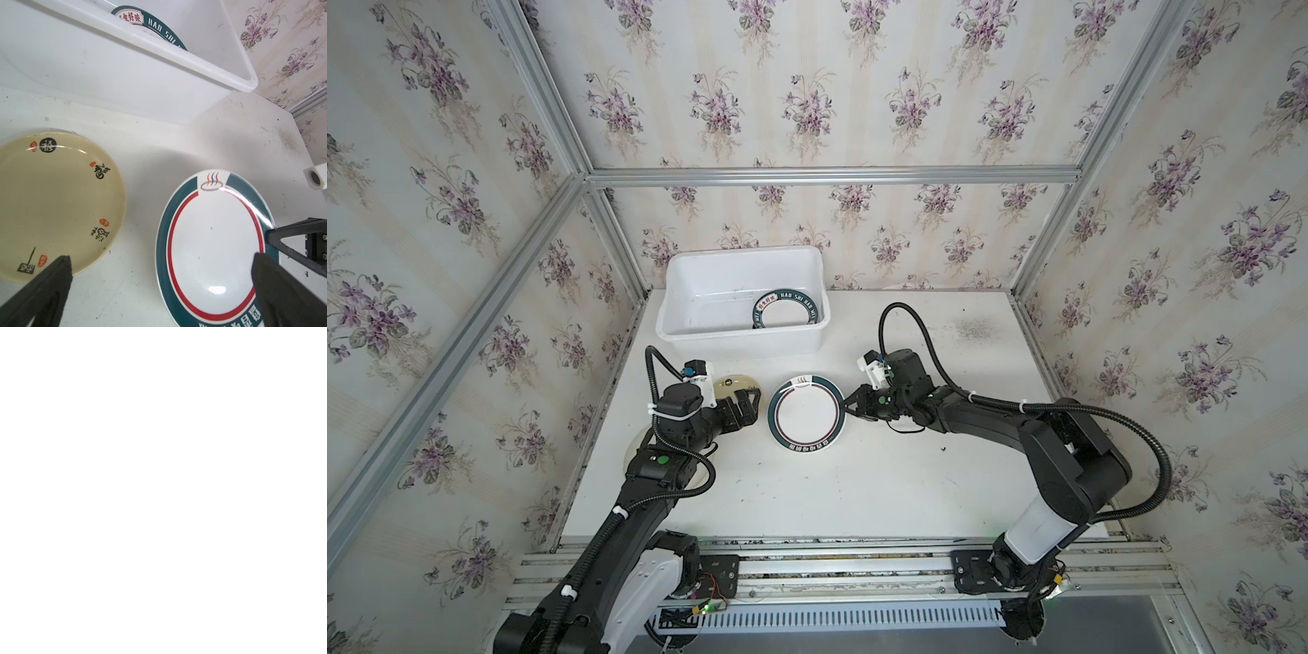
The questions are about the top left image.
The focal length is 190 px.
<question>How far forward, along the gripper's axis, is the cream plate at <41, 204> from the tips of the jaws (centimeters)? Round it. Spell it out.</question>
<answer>Ten centimetres</answer>
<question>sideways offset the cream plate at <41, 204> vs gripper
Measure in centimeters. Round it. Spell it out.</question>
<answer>Left: thirteen centimetres</answer>
